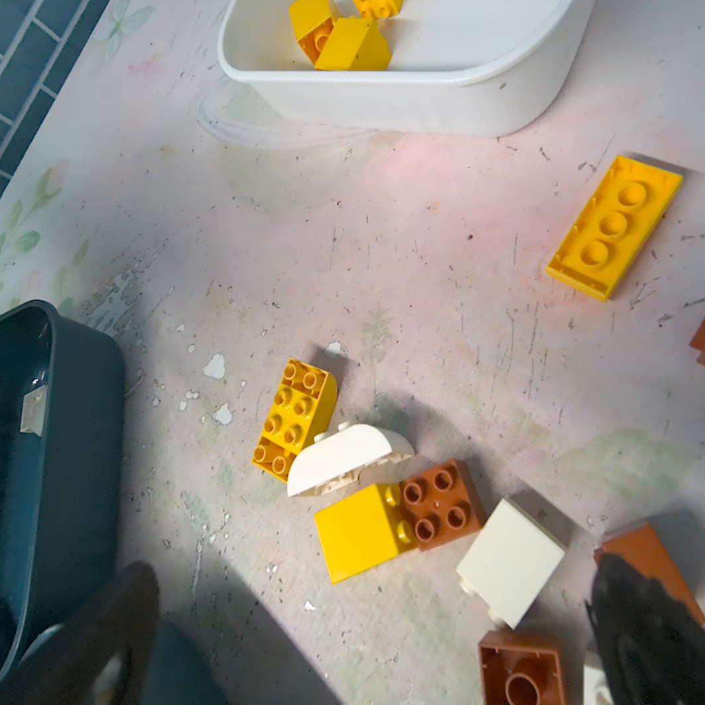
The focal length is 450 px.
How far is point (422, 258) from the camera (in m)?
0.28
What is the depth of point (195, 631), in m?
0.28
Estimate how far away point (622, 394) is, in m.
0.21
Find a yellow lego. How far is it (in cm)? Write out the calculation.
Location: (601, 247)
Endpoints: (574, 287), (652, 166)
Size in the image = √((652 − 574)² + (287 − 166)²) = 144 px
True size ≈ 6.8 cm
Distance from the camera = focal length × true size ÷ size in the image = 450 × 6.8 ÷ 144 = 21.2 cm
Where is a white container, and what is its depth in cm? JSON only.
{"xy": [485, 32], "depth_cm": 29.7}
